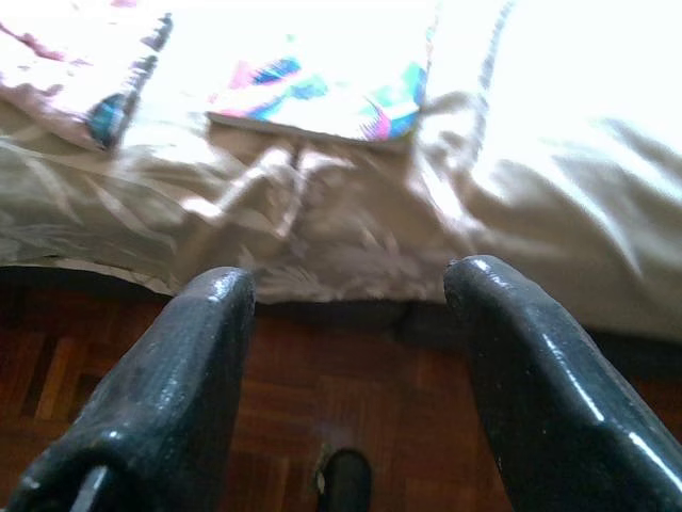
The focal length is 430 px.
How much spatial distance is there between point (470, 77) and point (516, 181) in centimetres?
8.5

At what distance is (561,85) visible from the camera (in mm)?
313

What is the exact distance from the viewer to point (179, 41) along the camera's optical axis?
1.111ft

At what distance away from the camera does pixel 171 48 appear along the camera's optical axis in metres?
0.337

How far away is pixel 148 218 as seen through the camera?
1.161 ft

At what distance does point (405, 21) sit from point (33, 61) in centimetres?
28.2

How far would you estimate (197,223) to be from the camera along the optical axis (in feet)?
1.142

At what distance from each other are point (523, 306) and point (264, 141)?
0.923 ft

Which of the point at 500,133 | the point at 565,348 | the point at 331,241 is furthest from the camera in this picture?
the point at 331,241

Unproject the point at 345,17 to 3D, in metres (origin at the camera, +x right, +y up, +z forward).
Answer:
(0.007, 0.187, 0.335)

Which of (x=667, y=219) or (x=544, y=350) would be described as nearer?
(x=544, y=350)

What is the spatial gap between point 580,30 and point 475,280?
1.104ft

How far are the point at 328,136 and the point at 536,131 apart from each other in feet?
0.502

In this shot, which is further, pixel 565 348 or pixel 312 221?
pixel 312 221

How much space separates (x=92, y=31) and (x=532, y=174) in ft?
1.154

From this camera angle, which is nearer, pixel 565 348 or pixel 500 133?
pixel 565 348

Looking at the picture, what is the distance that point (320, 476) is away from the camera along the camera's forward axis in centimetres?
70.0

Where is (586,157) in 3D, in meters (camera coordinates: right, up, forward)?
(0.183, 0.070, 0.308)

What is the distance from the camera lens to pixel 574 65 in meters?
0.317

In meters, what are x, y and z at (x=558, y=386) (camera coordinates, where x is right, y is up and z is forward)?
(0.031, -0.019, 0.059)

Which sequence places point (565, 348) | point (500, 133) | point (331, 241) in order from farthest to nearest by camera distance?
1. point (331, 241)
2. point (500, 133)
3. point (565, 348)

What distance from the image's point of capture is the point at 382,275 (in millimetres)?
403

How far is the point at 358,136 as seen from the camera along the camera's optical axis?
31.4cm
